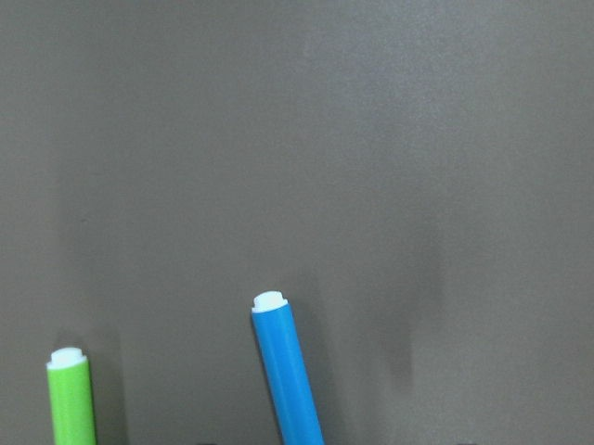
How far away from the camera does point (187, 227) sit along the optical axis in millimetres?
189

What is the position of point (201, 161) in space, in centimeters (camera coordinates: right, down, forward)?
(-4.2, -2.6, 19.0)

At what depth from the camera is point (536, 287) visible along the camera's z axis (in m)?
0.18

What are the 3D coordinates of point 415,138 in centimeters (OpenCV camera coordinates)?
(5.1, -3.6, 18.5)

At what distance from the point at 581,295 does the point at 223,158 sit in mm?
163

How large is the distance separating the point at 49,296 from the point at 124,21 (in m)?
0.13

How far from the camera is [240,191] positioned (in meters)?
0.19

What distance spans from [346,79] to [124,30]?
10.3 cm

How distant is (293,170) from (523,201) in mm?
99

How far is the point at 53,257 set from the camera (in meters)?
0.19

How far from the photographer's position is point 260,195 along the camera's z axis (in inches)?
7.39

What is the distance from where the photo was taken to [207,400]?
185 mm

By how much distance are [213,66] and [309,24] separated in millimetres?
47

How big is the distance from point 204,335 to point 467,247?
119 millimetres

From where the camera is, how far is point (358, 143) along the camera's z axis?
0.19 meters

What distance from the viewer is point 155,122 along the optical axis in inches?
7.54

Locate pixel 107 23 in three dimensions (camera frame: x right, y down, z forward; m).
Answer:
(-0.087, -0.090, 0.195)

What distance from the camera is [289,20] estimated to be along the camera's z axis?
191 millimetres
